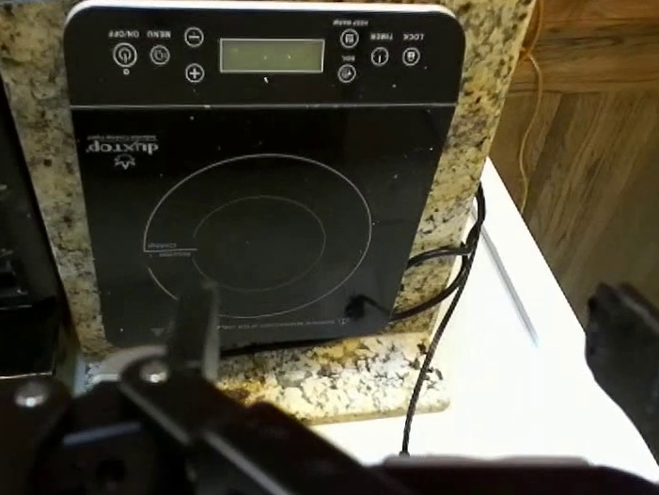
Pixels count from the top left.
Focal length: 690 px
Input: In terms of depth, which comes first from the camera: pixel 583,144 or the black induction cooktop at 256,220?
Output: black induction cooktop at 256,220
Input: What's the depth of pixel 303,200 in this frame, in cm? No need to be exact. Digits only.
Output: 58
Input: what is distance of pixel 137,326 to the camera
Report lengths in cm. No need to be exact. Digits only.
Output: 66
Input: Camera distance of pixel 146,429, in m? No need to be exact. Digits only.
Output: 0.11
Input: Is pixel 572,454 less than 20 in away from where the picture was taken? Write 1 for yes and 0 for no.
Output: 0
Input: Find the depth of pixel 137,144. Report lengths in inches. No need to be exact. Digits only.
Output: 20
